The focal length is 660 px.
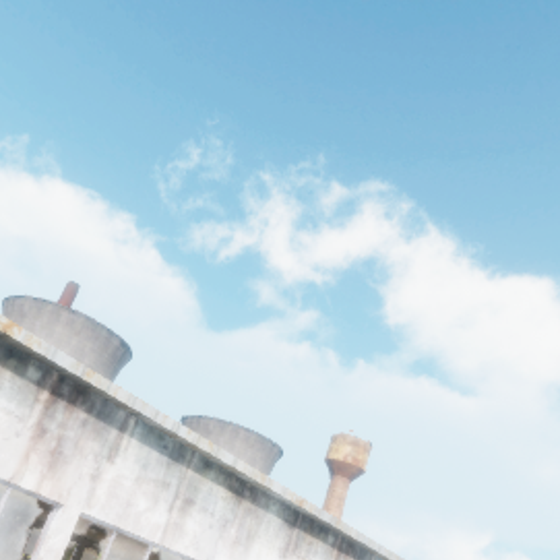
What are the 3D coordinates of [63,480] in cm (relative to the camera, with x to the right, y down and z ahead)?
(-354, 332, 1014)

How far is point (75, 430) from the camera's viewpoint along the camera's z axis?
10.4 meters

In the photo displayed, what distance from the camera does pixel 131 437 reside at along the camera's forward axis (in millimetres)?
11290

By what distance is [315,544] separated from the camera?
15041mm

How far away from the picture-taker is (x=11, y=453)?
375 inches

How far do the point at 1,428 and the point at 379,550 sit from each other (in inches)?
423

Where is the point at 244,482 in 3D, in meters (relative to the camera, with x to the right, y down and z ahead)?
(-0.76, 4.36, 13.41)

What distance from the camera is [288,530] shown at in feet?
47.1

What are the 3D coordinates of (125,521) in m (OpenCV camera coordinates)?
(-2.74, 4.33, 10.97)

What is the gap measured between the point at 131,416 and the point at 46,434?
67.1 inches

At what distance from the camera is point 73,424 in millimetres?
10419

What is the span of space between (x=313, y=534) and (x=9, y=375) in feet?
28.2

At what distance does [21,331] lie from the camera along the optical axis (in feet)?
31.1

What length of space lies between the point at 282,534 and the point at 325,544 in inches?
68.1

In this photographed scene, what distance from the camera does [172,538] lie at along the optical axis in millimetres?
11756

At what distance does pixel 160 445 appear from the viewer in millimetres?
11776

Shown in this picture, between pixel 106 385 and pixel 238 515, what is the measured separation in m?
4.61
